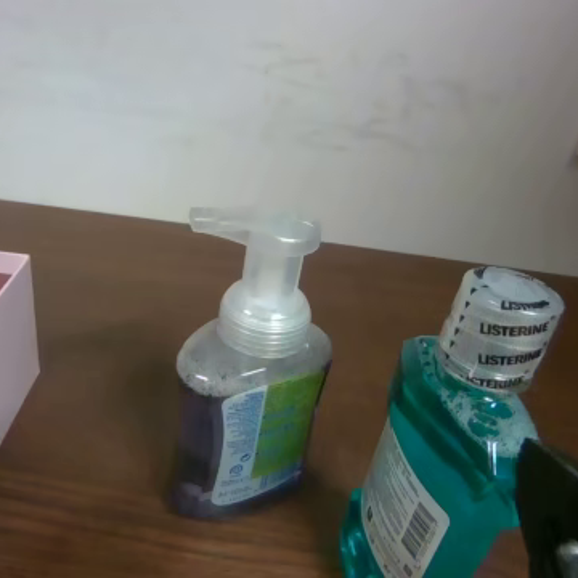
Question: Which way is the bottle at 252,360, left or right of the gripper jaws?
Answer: Right

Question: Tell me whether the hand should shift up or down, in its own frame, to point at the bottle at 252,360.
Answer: Down

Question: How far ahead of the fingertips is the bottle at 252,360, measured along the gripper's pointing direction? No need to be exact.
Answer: Around 13 centimeters

